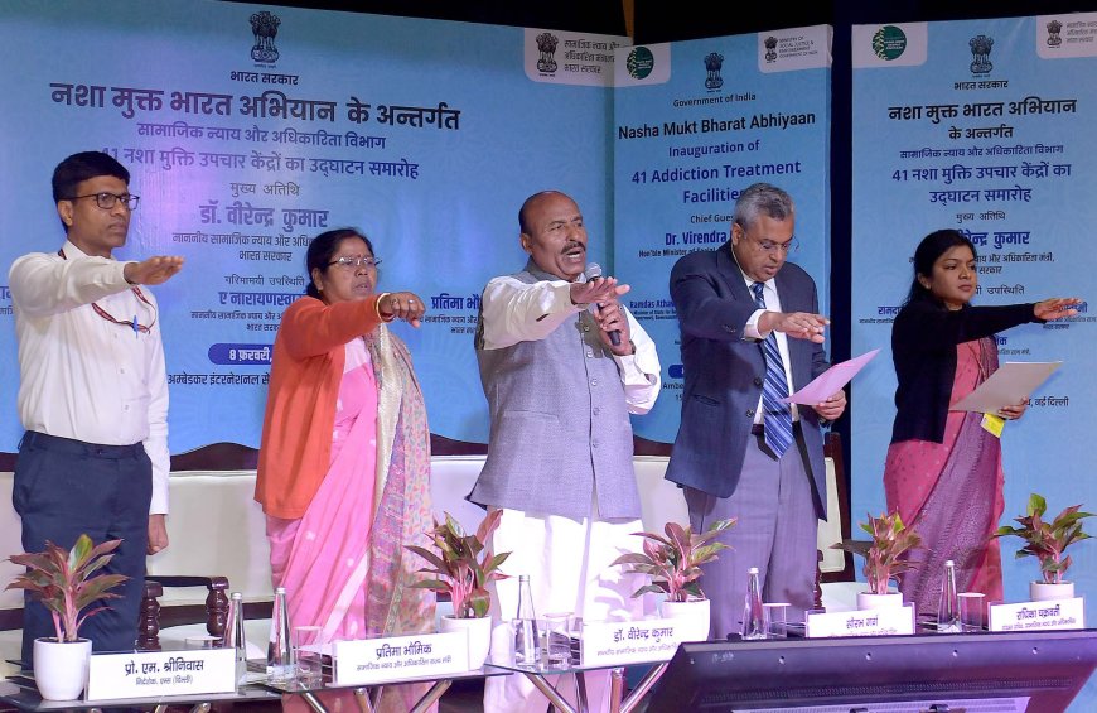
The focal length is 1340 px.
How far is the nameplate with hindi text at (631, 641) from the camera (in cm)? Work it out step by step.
Edges: (580, 646), (684, 639)
Actual size ≈ 20.1 cm
Size in pixels = √((684 − 580)² + (646 − 639)²) = 104 px
Distance from the camera = focal length × actual size ÷ size in pixels = 1340 × 20.1 ÷ 104 = 259.0 cm
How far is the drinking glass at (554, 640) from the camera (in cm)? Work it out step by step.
Edges: (554, 613), (554, 668)
Actual size ≈ 10.6 cm
Size in pixels = 668 − 613 = 55 px
Distance from the camera = focal length × actual size ÷ size in pixels = 1340 × 10.6 ÷ 55 = 258.3 cm
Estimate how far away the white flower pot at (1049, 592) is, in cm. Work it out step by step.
Edges: (1029, 591), (1075, 591)
Actual size ≈ 10.6 cm
Size in pixels = 1075 − 1029 = 46 px
Distance from the camera = focal length × actual size ÷ size in pixels = 1340 × 10.6 ÷ 46 = 308.8 cm
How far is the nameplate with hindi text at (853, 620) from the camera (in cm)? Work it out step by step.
Edges: (804, 625), (914, 619)
Actual size ≈ 22.7 cm
Size in pixels = √((914 − 804)² + (625 − 619)²) = 110 px
Distance from the camera = focal length × actual size ÷ size in pixels = 1340 × 22.7 ÷ 110 = 276.5 cm
